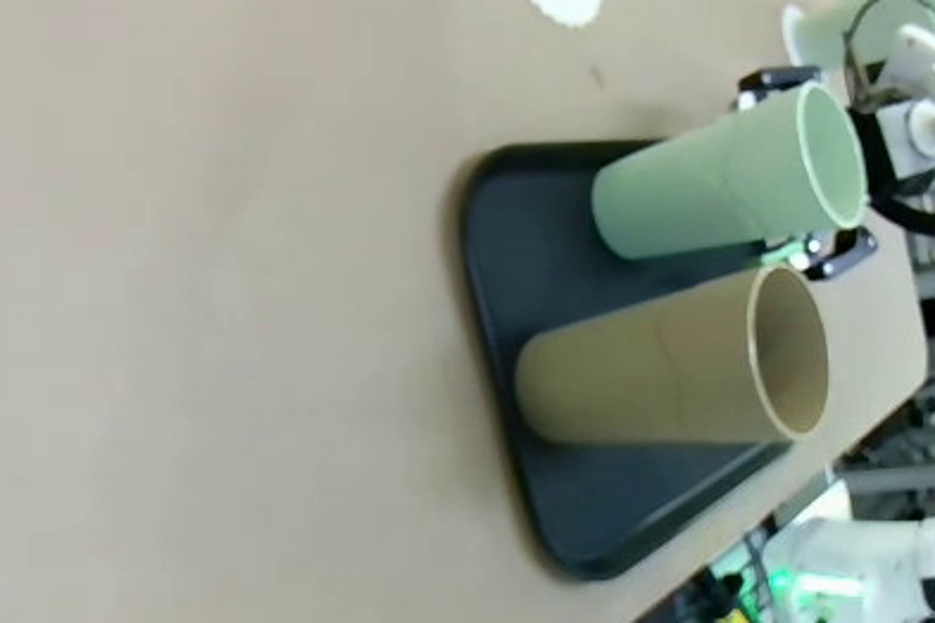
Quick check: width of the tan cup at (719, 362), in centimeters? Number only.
7.1
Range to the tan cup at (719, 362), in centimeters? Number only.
38.4
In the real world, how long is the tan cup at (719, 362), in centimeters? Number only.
16.7
